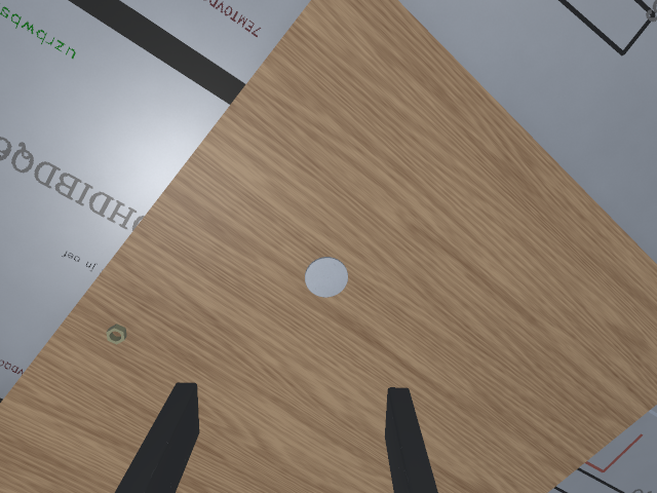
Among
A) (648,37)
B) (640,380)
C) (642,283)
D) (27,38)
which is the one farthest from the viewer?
(640,380)

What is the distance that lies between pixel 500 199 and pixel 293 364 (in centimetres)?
15.8

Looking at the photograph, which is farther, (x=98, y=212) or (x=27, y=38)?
(x=98, y=212)

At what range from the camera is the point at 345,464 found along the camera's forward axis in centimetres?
35.1

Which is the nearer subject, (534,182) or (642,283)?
(534,182)

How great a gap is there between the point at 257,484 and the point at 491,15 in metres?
0.32

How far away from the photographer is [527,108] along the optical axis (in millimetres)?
272

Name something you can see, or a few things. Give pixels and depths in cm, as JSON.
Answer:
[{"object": "coin", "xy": [325, 276], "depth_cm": 29.5}, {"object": "nut", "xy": [115, 338], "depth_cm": 29.9}]

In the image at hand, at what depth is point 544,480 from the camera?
1.217 feet

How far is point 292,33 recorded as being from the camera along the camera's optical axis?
9.75 inches

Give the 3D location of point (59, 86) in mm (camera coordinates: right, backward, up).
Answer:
(-132, -250, 78)

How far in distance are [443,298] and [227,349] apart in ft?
0.44

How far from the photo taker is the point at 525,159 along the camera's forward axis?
11.04 inches

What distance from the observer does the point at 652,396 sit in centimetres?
35.0

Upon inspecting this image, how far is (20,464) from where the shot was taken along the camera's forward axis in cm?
33.0

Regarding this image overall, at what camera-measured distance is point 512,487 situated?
0.37 m

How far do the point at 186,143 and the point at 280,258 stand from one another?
0.08 metres

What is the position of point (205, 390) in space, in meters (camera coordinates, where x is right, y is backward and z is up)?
(-0.077, -0.320, -0.090)
